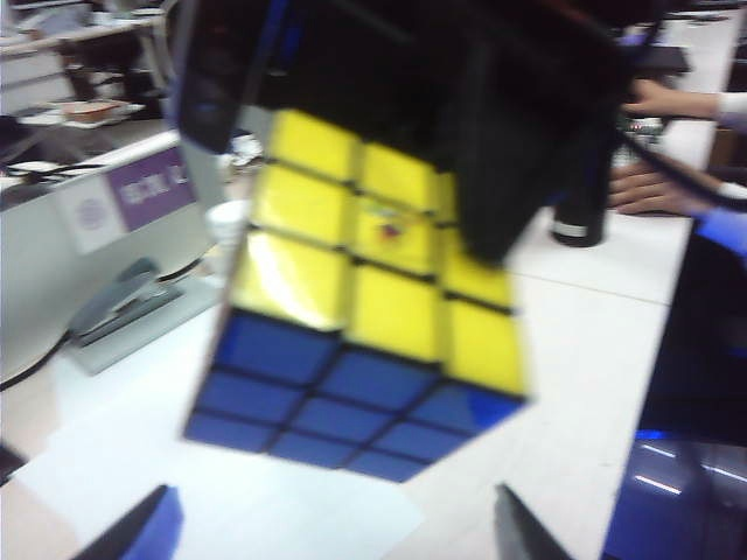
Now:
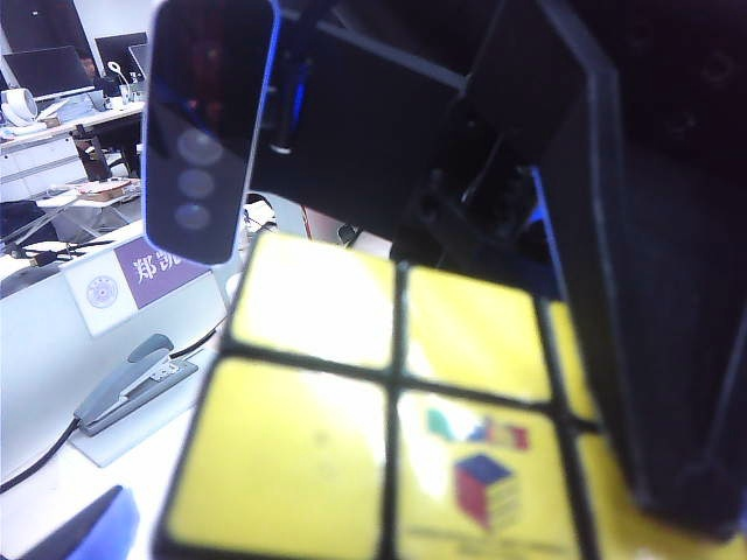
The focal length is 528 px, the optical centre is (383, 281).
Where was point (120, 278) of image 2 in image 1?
[110, 202]
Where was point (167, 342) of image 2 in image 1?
[154, 266]
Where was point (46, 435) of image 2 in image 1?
[39, 344]
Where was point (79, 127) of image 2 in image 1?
[65, 42]
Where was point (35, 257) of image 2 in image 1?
[22, 176]
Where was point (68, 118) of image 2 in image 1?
[52, 31]
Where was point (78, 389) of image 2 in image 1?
[70, 303]
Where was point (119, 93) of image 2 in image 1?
[107, 9]
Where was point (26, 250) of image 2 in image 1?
[11, 169]
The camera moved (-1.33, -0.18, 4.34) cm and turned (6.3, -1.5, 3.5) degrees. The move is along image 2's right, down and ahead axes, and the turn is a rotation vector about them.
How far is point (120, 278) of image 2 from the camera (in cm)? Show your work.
Match in image 1: (110, 202)
Lens distortion: small
Without the rotation = (110, 202) rotated by (-6.3, 1.5, -3.5) degrees = (127, 277)
Parallax in x = 127 - 120 = 7 px, too small to triangulate
Estimated depth ≈ 60.8 cm
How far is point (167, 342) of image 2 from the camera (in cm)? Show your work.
Match in image 1: (154, 266)
Lens distortion: small
Without the rotation = (154, 266) rotated by (-6.3, 1.5, -3.5) degrees = (171, 337)
Parallax in y = 337 - 342 = -5 px, too small to triangulate
Estimated depth ≈ 62.5 cm
